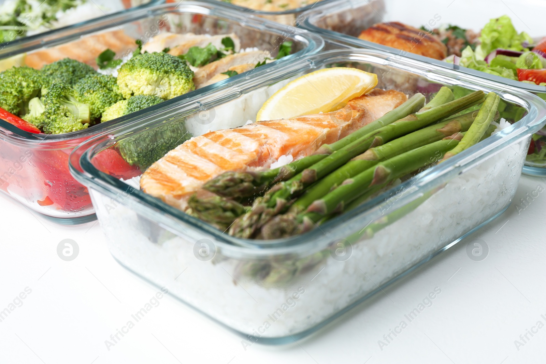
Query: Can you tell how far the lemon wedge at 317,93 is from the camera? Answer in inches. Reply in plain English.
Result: 14.9 in.
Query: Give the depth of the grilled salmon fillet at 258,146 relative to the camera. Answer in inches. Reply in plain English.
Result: The grilled salmon fillet at 258,146 sits about 13.1 in away.
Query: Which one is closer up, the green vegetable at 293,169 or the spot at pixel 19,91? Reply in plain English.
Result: The green vegetable at 293,169, I think.
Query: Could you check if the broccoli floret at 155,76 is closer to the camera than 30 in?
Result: yes
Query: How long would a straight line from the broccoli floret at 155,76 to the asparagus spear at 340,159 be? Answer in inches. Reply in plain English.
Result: The distance is about 5.6 in.
